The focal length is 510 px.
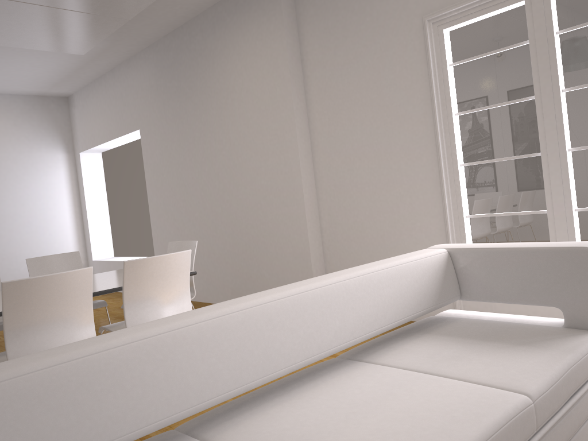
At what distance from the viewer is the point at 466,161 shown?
13.2ft

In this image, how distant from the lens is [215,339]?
1526mm

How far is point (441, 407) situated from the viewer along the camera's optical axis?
147 centimetres

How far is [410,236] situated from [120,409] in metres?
3.44

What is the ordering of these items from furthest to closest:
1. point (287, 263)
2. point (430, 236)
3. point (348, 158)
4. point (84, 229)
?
point (84, 229)
point (287, 263)
point (348, 158)
point (430, 236)

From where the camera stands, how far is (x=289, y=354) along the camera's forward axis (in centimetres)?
169

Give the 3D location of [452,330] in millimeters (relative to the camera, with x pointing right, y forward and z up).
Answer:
(697, 2237, -530)

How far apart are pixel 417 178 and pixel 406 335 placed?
7.48 feet

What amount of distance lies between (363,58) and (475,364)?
3.39 m

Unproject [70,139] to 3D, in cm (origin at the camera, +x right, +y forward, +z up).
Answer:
(-404, 920, 128)

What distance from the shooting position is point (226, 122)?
5.86 metres

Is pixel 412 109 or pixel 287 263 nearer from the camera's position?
pixel 412 109

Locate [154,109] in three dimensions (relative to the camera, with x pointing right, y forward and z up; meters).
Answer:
(-1.93, 7.02, 1.38)

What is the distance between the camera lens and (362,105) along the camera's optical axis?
4.65 metres

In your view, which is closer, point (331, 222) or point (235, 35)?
point (331, 222)

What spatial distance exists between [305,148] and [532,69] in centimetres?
223

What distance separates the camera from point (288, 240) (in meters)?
5.28

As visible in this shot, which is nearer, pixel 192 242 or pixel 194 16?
pixel 192 242

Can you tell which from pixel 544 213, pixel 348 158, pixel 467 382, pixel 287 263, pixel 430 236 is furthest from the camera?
pixel 287 263

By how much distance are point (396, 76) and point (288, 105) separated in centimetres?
119

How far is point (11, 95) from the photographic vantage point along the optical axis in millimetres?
8584

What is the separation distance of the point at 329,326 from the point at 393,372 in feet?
0.90

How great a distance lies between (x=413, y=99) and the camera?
426 centimetres
